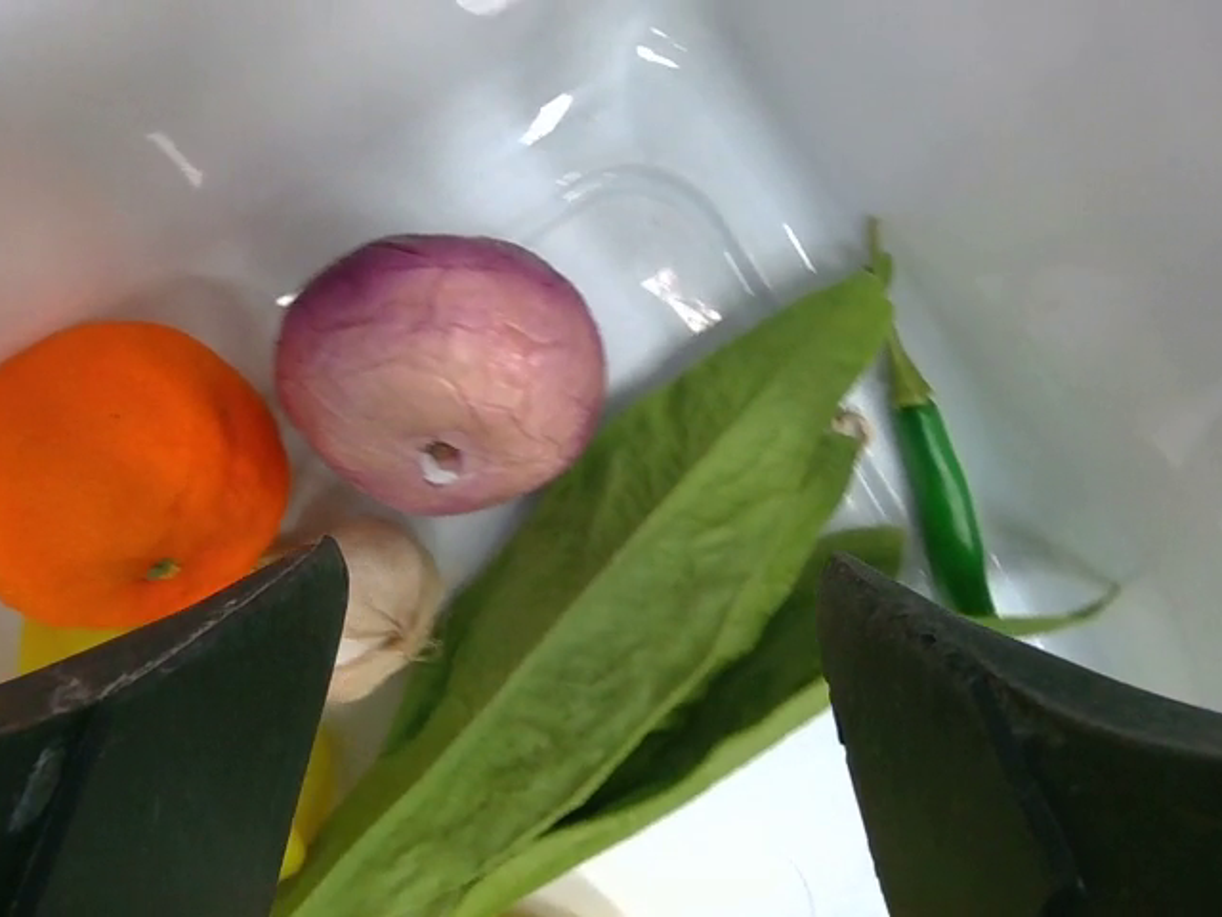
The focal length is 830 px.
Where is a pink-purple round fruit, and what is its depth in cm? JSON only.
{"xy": [442, 367], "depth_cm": 16.9}
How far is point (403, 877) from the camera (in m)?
0.202
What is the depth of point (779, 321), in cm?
21.3
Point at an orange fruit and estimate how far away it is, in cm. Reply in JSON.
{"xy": [109, 467], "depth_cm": 16.4}
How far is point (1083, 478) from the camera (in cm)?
20.5
